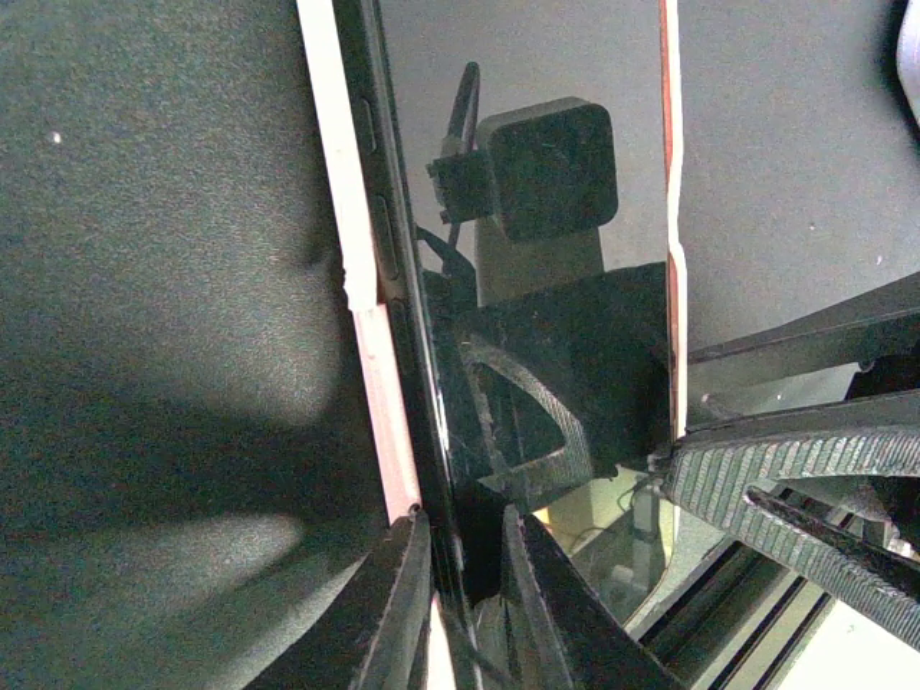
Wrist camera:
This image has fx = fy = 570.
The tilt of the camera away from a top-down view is 39°.
